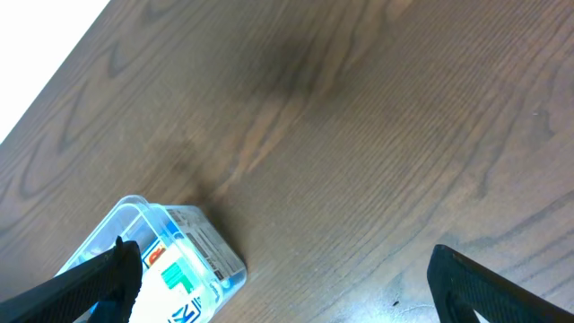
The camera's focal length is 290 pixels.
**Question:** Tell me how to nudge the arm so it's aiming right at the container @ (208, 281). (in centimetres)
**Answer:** 7.2 centimetres left, 14.4 centimetres down

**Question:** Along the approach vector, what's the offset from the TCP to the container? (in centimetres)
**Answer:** About 12.8 centimetres

